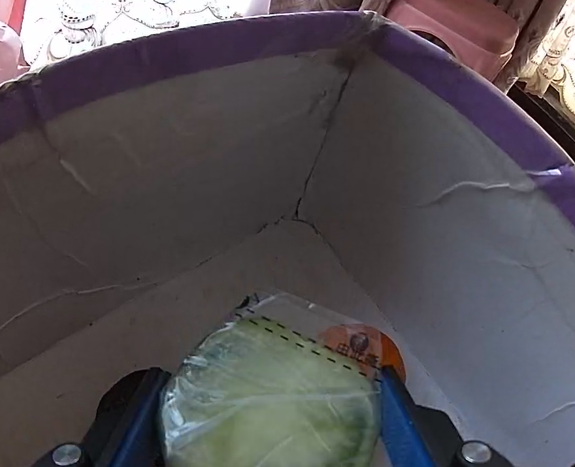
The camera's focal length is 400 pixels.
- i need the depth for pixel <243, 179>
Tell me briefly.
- It's roughly 15.1 cm from the lens.
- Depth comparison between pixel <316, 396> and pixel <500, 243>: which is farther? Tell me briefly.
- Pixel <500, 243> is the more distant one.
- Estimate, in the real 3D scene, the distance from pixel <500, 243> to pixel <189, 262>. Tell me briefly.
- Approximately 12.7 cm.
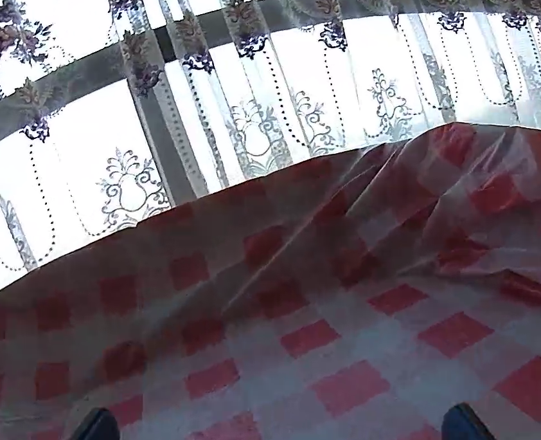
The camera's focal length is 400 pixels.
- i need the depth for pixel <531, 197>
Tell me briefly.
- It's roughly 31.1 cm from the lens.
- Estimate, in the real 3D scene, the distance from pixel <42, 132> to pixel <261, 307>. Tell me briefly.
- Approximately 48.7 cm.
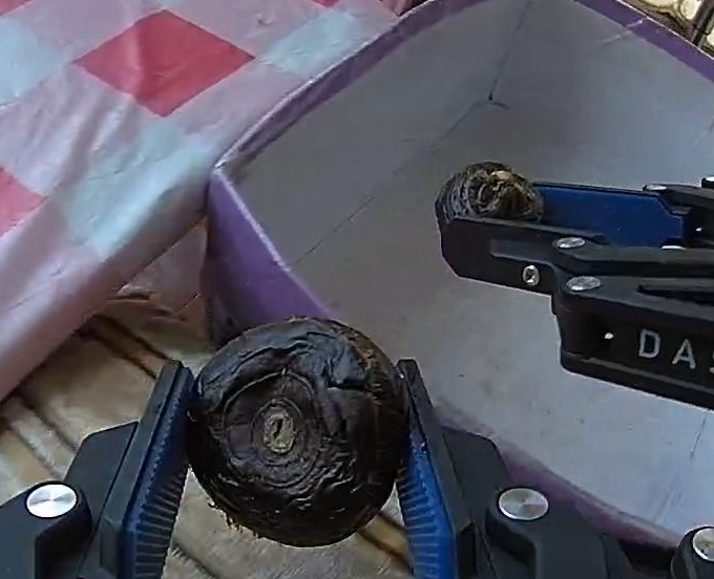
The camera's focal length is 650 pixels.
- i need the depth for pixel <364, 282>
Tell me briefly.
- It's roughly 34.2 cm from the lens.
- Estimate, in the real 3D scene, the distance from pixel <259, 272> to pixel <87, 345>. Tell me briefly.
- Approximately 6.2 cm.
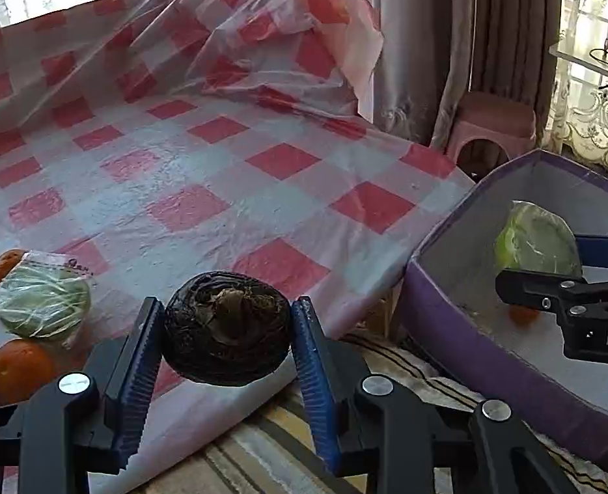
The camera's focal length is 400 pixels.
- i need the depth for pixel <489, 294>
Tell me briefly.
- It's roughly 40.7 cm from the lens.
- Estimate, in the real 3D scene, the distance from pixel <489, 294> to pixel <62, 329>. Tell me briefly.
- Approximately 40.1 cm.
